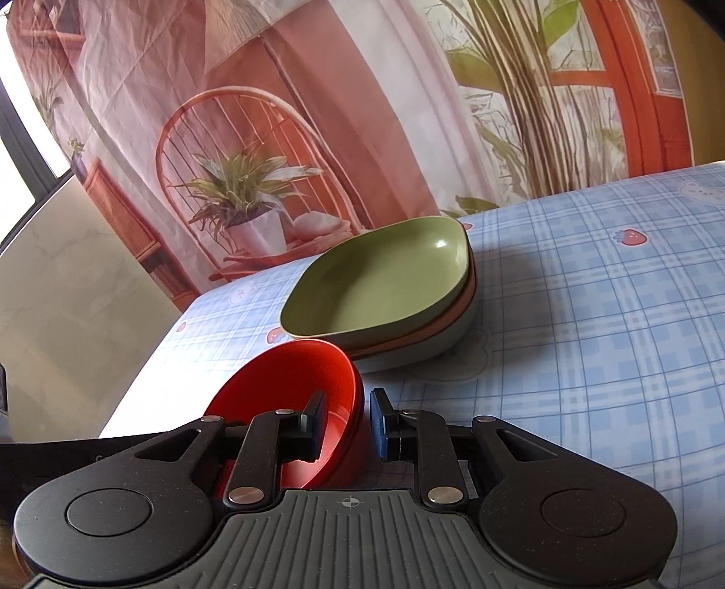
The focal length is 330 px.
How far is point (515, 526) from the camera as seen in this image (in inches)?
1.74

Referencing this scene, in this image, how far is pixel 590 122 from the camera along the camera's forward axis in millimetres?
272

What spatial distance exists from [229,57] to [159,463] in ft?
1.726

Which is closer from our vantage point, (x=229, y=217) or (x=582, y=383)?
(x=582, y=383)

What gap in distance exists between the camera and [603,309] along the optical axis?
0.581 ft

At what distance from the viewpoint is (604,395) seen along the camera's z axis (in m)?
0.142

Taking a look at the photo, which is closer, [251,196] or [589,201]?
[589,201]

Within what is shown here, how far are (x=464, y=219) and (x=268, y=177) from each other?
32.9cm

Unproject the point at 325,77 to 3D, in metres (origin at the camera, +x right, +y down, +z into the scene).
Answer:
(-0.028, -0.314, 0.364)

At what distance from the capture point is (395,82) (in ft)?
1.132

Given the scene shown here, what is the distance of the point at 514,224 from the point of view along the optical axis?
11.72 inches

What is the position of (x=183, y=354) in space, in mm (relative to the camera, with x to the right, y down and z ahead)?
(-236, 54, 449)

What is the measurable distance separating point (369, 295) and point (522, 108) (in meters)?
0.296

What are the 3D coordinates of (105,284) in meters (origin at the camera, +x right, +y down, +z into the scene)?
(-0.815, -0.109, 0.927)

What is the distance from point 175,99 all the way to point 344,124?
1.032 ft

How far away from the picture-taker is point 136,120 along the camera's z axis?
493mm

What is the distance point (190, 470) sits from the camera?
61 mm

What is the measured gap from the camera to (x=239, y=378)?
0.201 meters

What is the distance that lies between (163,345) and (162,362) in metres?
0.063

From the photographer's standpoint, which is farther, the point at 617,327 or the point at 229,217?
the point at 229,217

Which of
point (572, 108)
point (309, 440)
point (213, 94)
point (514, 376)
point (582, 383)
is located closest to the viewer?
point (309, 440)

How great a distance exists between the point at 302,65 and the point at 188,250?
54.3 cm

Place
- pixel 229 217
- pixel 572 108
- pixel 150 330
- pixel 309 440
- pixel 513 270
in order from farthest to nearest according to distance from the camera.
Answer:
pixel 150 330 > pixel 229 217 > pixel 572 108 > pixel 513 270 > pixel 309 440
